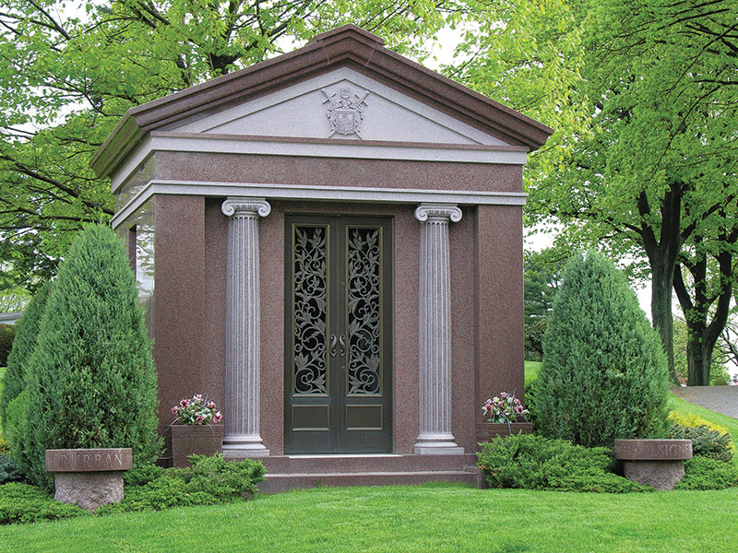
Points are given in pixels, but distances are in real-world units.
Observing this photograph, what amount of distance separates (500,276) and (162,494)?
4458mm

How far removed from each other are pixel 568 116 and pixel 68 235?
9.11 meters

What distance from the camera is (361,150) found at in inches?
401

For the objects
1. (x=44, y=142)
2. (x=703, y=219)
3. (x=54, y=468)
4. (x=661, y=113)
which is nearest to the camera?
(x=54, y=468)

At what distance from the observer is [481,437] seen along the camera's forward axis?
32.7ft

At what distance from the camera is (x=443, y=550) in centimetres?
623

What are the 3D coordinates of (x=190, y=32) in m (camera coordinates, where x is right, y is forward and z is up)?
(-3.04, 15.55, 4.16)

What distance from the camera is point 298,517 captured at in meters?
7.26

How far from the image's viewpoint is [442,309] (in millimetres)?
10227

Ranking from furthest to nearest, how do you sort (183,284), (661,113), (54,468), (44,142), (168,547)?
(661,113) → (44,142) → (183,284) → (54,468) → (168,547)

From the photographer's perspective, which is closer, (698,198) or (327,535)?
(327,535)

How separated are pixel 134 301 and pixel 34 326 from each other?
3.28 meters

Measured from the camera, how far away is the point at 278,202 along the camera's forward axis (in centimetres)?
1015

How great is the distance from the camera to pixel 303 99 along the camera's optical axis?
10156mm

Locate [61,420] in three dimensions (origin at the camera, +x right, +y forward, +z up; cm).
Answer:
(-273, 811, -128)

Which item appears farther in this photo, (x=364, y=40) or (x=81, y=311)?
(x=364, y=40)

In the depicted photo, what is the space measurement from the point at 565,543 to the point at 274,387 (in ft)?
14.2

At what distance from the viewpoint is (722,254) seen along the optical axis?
84.5 feet

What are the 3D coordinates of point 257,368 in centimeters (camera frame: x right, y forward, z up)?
(-119, 980, -99)

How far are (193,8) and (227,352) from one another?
27.4ft

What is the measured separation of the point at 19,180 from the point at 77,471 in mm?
9666

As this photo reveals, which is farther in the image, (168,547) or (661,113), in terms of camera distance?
(661,113)

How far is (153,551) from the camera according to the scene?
6359 mm
